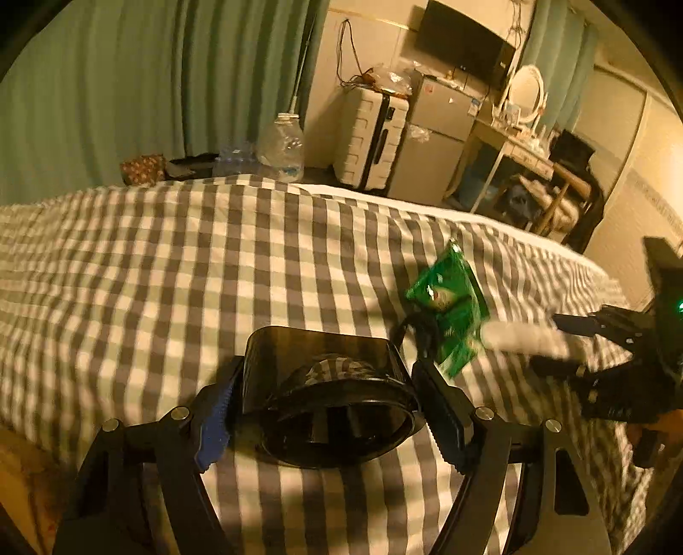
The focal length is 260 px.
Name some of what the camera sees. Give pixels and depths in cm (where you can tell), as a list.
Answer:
- comb (525, 337): 15.9 cm
- dark translucent cup (329, 397): 7.5 cm
- mirror (525, 111)
- large water bottle (282, 145)
- black hair tie (410, 329)
- green sachets (453, 303): 13.7 cm

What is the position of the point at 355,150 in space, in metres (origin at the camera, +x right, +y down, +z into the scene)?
(0.130, -0.744, 1.234)

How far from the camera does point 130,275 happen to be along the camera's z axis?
0.121m

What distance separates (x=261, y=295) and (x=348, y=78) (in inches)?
66.58

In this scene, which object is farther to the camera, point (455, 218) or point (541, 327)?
point (455, 218)

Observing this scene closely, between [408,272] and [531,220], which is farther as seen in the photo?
[531,220]

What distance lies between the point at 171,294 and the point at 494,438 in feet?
0.509

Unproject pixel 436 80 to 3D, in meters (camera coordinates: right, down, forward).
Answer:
(0.561, -1.132, 0.977)

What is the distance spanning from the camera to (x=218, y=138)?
1.453 metres

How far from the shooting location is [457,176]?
5.345 feet

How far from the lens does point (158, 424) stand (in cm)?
6.1

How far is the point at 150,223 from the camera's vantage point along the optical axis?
0.454 feet

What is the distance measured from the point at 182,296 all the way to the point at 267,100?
1.722 meters

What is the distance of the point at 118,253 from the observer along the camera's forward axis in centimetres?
12.5

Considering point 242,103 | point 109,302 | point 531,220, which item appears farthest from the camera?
point 242,103

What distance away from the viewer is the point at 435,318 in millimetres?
142

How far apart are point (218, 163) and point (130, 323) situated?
1302mm

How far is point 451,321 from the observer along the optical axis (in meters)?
0.139
